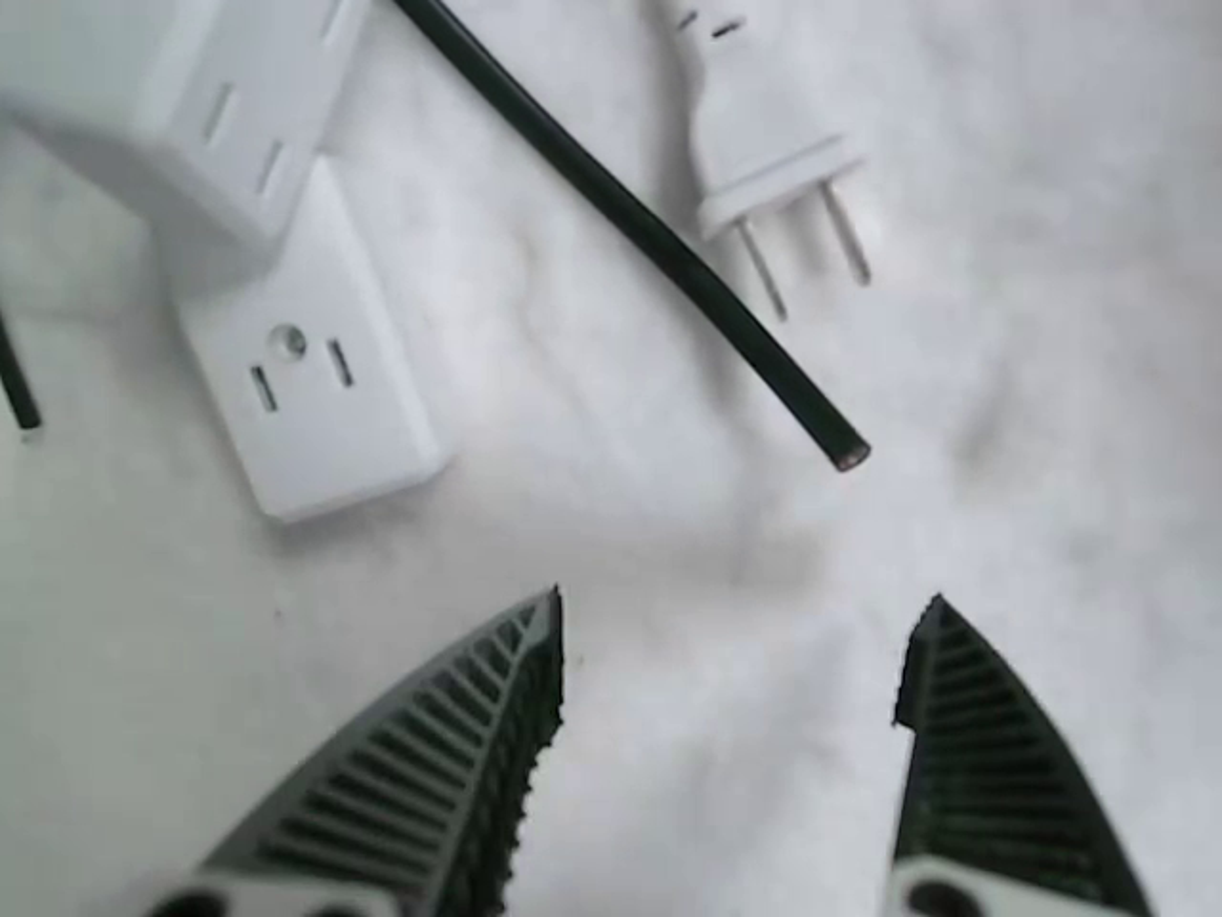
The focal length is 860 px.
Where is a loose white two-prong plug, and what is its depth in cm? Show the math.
Location: (774, 144)
Endpoints: (693, 165), (852, 143)
Size in the image = sqrt((852 - 693)^2 + (165 - 143)^2) = 161 px
Physical size ≈ 2.3 cm
Depth = focal length * physical size / size in the image = 860 * 2.3 / 161 = 12.3 cm
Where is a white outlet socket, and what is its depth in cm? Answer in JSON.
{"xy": [316, 383], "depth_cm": 12.3}
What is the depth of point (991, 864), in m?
0.079
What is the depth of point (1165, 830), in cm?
14.0
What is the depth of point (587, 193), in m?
0.131
